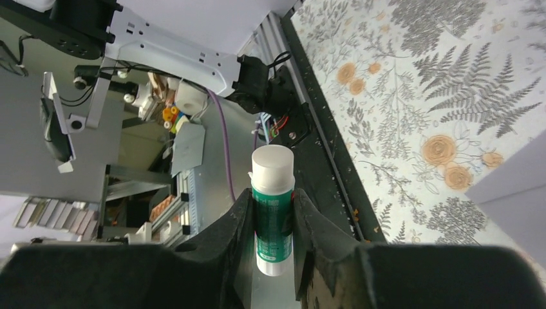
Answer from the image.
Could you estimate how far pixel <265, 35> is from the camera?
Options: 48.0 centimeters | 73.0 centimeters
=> 73.0 centimeters
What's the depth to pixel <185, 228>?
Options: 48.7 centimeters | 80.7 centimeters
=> 80.7 centimeters
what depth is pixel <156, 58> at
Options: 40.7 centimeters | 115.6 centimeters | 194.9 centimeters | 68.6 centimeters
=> 40.7 centimeters
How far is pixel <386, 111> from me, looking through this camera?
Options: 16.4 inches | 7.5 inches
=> 16.4 inches
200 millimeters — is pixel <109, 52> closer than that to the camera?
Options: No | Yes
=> No
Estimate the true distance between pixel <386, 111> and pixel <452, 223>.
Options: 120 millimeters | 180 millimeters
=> 180 millimeters
